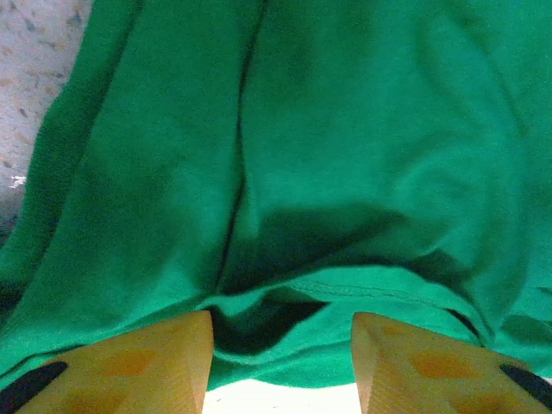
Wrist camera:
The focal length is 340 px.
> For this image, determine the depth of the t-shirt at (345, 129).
~10.6 centimeters
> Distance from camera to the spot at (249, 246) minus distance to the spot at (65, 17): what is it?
~3.4 centimeters
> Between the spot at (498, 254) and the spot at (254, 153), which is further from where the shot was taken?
The spot at (498, 254)
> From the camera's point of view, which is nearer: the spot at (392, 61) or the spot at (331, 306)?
The spot at (392, 61)
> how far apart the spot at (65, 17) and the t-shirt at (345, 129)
~8.0 centimeters
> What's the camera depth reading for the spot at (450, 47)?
~10.2 centimeters
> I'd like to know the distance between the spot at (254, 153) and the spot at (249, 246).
~3.2 centimeters
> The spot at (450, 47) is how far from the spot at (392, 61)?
~2.0 centimeters
